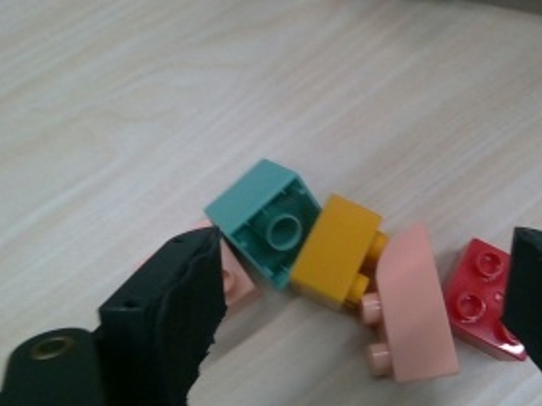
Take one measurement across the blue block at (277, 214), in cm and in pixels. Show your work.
Physical size ≈ 3.2 cm
Edges: (240, 252), (306, 186)
Apparent size = √((306 - 240)² + (252 - 186)²) = 93 px
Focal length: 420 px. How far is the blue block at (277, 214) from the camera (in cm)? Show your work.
Depth = focal length · physical size / apparent size = 420 · 3.2 / 93 = 14.5 cm
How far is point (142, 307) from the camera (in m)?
0.07
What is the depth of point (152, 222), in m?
0.17
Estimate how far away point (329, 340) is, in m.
0.16
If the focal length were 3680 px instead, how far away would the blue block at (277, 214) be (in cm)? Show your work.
Depth = focal length · physical size / apparent size = 3680 · 3.2 / 93 = 126.6 cm
